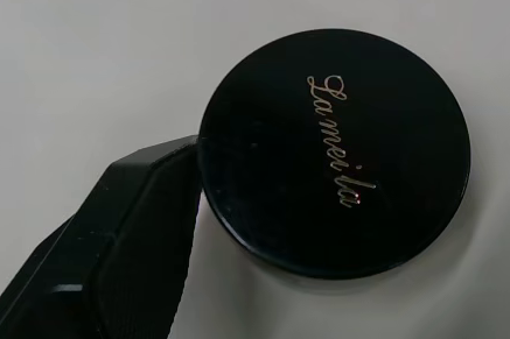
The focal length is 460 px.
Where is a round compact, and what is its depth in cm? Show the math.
Position in the image: (335, 153)
Edge pixels: (198, 153), (469, 153)
Size in the image = 469 − 198 = 271 px
Real size ≈ 4.9 cm
Depth = focal length × real size / size in the image = 460 × 4.9 / 271 = 8.3 cm
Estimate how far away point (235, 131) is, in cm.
8.5
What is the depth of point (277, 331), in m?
0.095
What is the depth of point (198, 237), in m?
0.102
